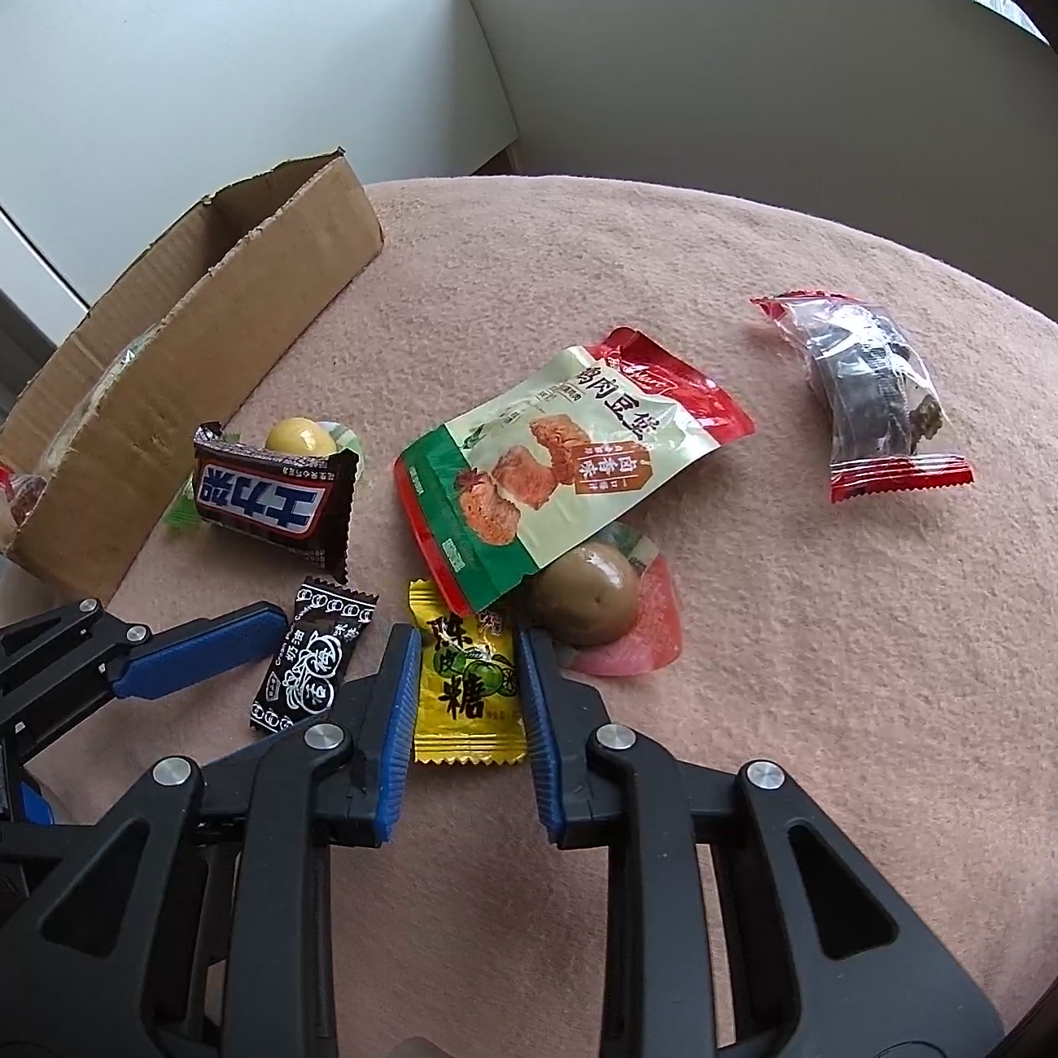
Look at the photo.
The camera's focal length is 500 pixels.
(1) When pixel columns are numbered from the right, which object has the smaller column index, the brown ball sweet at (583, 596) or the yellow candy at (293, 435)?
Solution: the brown ball sweet
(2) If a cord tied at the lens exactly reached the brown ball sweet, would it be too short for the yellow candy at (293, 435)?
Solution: yes
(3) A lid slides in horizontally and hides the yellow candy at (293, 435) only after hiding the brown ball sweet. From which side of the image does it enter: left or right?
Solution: right
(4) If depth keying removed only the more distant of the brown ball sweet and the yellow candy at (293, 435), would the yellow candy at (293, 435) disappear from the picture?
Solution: yes
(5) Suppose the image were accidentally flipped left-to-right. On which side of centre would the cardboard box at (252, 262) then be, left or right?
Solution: right
